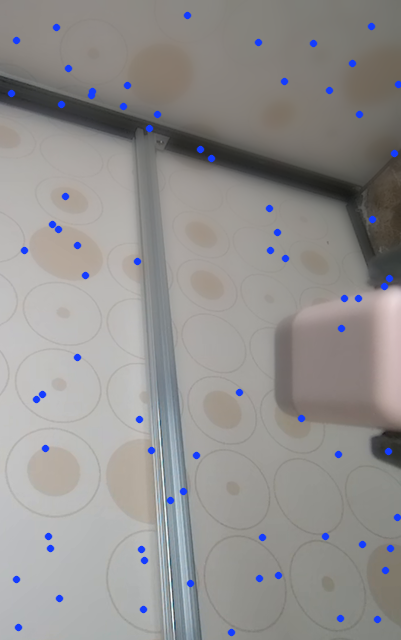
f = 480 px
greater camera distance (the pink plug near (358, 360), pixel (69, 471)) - pixel (69, 471)
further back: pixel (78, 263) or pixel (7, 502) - pixel (78, 263)
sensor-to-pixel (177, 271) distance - 80.1 cm
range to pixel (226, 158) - 100.1 cm
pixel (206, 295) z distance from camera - 80.2 cm
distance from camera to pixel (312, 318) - 9.8 cm
